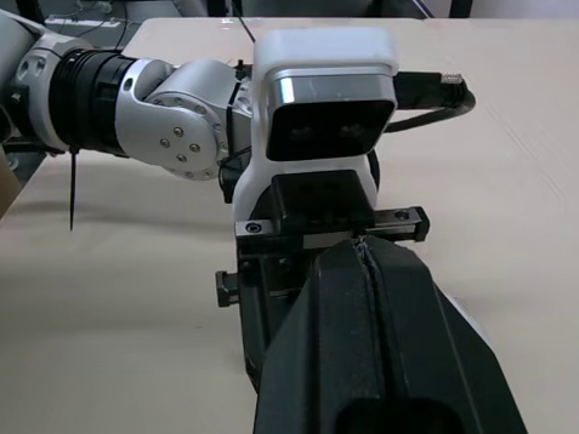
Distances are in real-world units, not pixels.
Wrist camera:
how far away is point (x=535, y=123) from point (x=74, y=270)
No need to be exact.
approximately 15 inches
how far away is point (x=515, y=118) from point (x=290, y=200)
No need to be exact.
approximately 13 inches
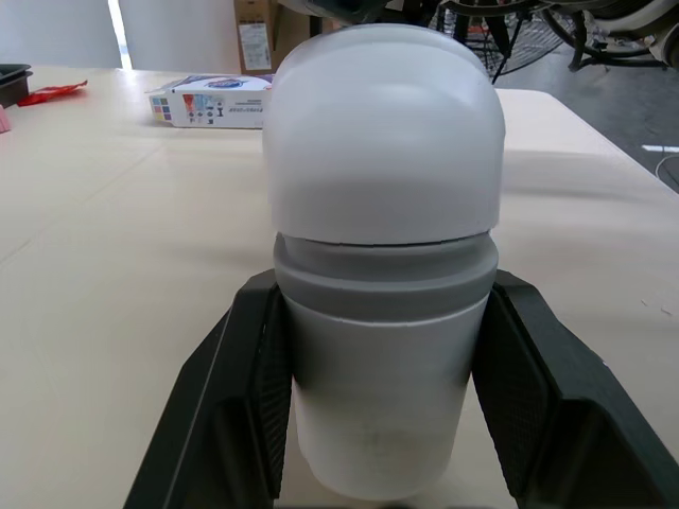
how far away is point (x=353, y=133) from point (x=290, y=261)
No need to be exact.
approximately 1 inch
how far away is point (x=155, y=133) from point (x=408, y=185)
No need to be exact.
approximately 15 inches
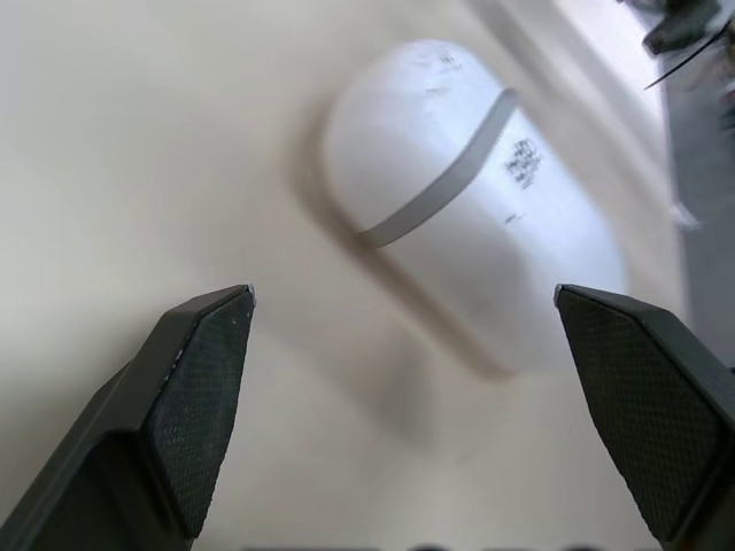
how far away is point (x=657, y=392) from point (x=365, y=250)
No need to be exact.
approximately 3 inches
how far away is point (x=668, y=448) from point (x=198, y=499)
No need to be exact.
approximately 3 inches
